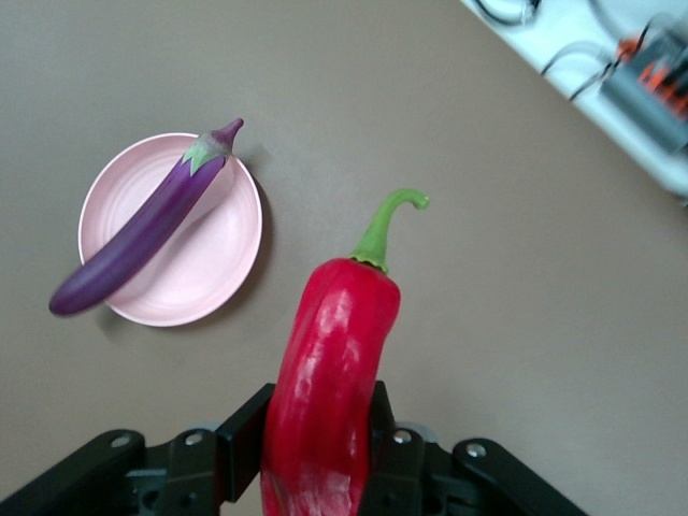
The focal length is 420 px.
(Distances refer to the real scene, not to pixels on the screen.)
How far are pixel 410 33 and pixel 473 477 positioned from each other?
45.0 cm

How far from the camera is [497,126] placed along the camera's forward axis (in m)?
0.416

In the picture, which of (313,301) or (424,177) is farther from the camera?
(424,177)

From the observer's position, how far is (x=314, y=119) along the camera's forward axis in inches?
17.31

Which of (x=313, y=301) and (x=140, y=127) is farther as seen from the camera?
(x=140, y=127)

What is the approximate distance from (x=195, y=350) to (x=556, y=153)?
41.1 centimetres

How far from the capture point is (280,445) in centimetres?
12.0

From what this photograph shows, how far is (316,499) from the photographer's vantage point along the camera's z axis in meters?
0.116

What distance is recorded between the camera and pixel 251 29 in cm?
46.3

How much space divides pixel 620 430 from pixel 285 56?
1.624 ft

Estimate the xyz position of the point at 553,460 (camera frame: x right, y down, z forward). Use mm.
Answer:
(185, 178, 371)

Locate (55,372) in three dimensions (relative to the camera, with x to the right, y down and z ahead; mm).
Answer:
(-311, 117, 439)

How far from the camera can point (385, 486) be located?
0.090 metres

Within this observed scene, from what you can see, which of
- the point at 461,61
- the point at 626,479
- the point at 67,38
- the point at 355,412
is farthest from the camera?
the point at 67,38

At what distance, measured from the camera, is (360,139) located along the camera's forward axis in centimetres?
43.1

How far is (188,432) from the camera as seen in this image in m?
0.116

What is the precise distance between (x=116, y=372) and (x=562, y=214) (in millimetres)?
476

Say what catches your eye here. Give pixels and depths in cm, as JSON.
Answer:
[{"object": "pink plate", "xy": [205, 284], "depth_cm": 42.3}, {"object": "purple eggplant", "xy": [141, 240], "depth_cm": 38.6}, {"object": "red chili pepper", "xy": [331, 376], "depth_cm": 12.3}]
